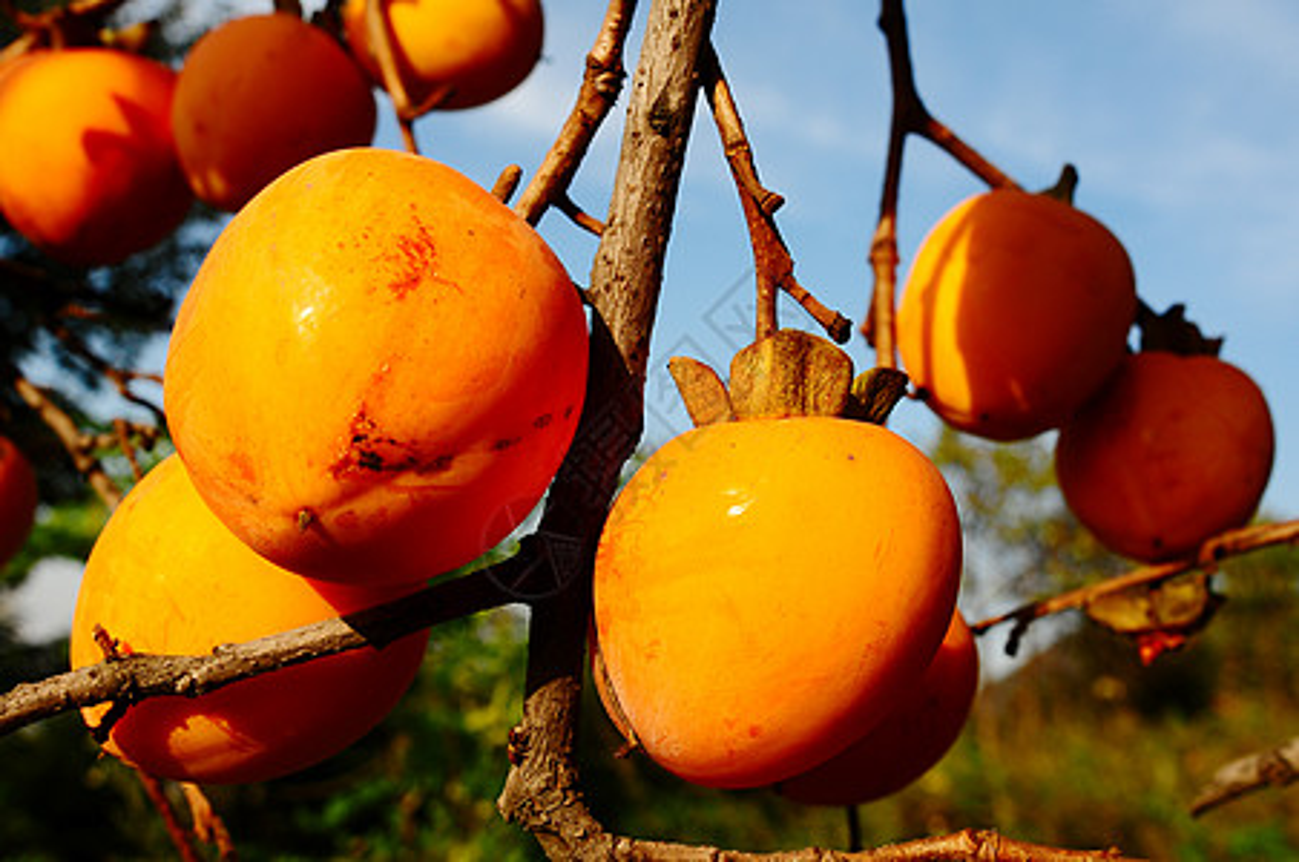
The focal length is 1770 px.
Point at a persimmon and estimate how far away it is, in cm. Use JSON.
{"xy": [377, 369], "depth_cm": 27.2}
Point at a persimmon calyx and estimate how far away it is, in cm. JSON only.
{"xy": [786, 383], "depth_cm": 31.0}
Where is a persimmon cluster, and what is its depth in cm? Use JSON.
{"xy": [1082, 374], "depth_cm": 47.7}
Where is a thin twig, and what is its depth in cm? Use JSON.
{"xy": [760, 214], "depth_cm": 30.3}
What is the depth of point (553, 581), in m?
0.294
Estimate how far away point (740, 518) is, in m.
0.282
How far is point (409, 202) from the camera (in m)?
0.284
